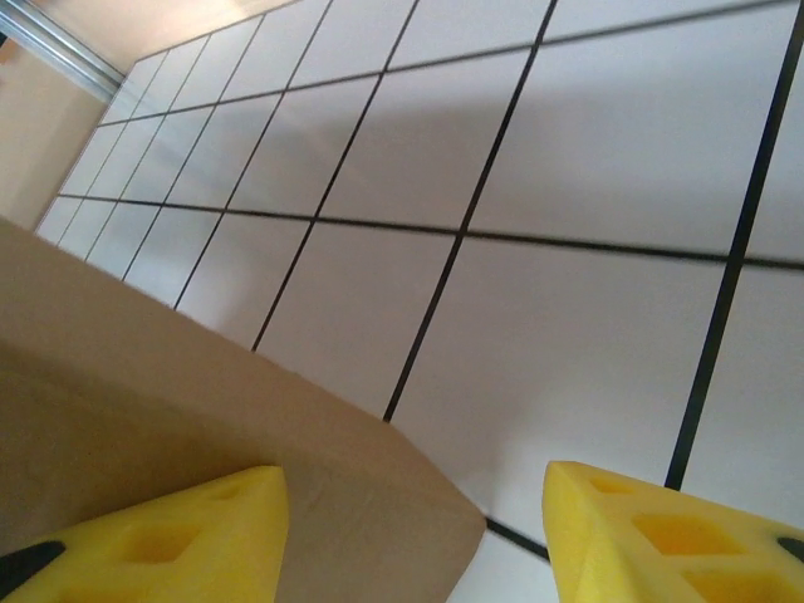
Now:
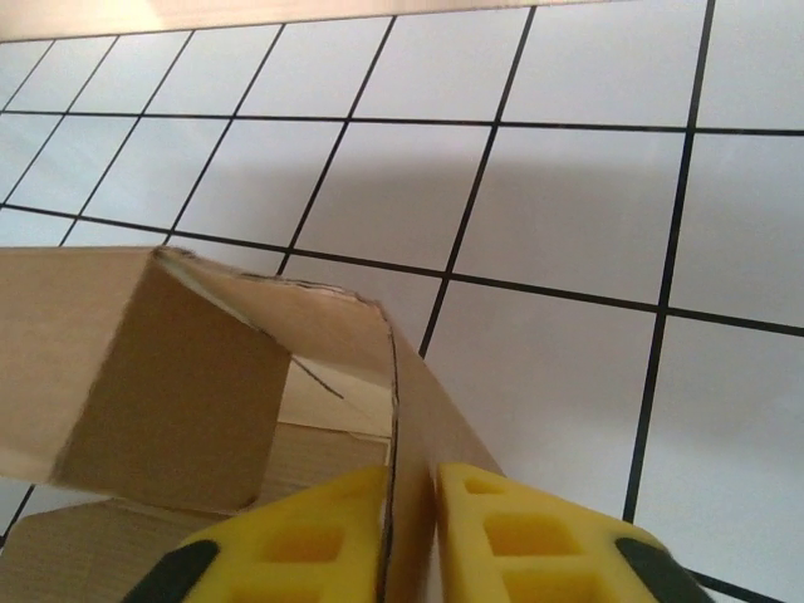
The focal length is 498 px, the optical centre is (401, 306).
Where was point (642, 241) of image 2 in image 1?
[712, 166]
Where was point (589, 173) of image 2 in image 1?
[646, 85]
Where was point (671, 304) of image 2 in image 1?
[746, 251]
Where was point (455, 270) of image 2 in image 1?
[470, 226]
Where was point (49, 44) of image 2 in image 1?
[166, 54]
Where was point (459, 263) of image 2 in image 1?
[475, 216]
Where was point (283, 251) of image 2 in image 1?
[308, 220]
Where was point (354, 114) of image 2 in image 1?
[390, 65]
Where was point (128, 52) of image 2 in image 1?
[217, 45]
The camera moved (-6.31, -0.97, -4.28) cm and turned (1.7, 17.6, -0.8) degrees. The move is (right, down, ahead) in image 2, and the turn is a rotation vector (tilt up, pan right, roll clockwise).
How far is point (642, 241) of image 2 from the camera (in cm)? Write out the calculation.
In image 1: (712, 166)
Lens distortion: small
Without the rotation = (712, 166) rotated by (-1.7, -17.6, 0.8) degrees = (529, 201)
Parallax in x = 529 - 642 = -113 px
Pixels from centre = 529 - 401 = 128 px
Depth = (focal length * move right - pixels from centre * move ahead) / parallax = (498 * (-6.31) - 128 * (-4.28)) / (-113) = (-3142.38 - (-547.84)) / (-113) = -2594.54 / (-113) = 23.0 cm
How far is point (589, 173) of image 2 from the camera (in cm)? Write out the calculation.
In image 1: (646, 85)
Lens distortion: small
Without the rotation = (646, 85) rotated by (-1.7, -17.6, 0.8) degrees = (477, 124)
Parallax in x = 477 - 589 = -112 px
Pixels from centre = 477 - 401 = 76 px
Depth = (focal length * move right - pixels from centre * move ahead) / parallax = (498 * (-6.31) - 76 * (-4.28)) / (-112) = (-3142.38 - (-325.28)) / (-112) = -2817.1 / (-112) = 25.2 cm
